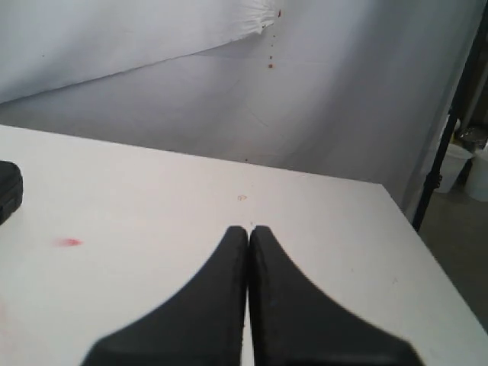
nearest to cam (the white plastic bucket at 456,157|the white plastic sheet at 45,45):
The white plastic sheet.
